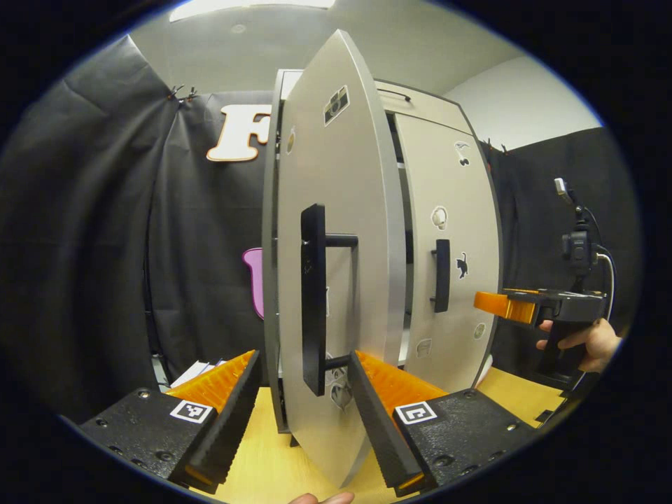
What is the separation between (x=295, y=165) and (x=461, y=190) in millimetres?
374

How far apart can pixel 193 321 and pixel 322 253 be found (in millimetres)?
715

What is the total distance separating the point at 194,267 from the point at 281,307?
476 millimetres

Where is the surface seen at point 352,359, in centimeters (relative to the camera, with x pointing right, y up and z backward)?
(1.3, -8.3, -13.7)

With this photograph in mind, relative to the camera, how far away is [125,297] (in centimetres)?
41.5

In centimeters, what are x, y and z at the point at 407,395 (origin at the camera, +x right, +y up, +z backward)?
(3.9, -8.1, -8.8)

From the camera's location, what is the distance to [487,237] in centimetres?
45.0

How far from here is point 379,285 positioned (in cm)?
14.6

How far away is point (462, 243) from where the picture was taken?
42.7 centimetres

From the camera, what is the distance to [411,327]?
15.66 inches

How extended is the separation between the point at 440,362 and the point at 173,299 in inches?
30.87

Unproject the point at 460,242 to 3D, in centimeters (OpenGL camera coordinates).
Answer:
(26.6, 2.4, -42.5)

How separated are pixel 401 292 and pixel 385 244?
3.7 centimetres

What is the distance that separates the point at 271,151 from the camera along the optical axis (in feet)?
1.15

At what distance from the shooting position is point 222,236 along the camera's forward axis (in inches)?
25.63

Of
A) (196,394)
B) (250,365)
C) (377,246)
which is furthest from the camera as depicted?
(377,246)

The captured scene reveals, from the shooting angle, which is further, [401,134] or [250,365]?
[401,134]

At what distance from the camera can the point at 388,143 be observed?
14.9cm

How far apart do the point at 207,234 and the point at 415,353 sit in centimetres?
69.7

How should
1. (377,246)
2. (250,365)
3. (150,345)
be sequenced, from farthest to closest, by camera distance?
(150,345) → (377,246) → (250,365)

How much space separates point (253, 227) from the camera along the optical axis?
0.68m

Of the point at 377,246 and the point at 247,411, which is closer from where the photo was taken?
the point at 247,411
